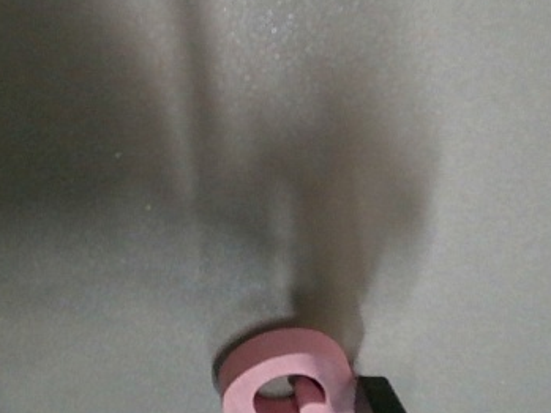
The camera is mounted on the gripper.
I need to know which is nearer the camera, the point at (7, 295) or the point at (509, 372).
point at (7, 295)
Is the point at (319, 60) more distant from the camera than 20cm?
no
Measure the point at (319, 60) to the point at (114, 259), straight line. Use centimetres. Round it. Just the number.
6
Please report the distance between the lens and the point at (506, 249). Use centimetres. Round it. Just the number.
14
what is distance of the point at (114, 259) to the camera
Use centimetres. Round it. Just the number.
13
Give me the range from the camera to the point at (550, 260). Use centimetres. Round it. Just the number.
15
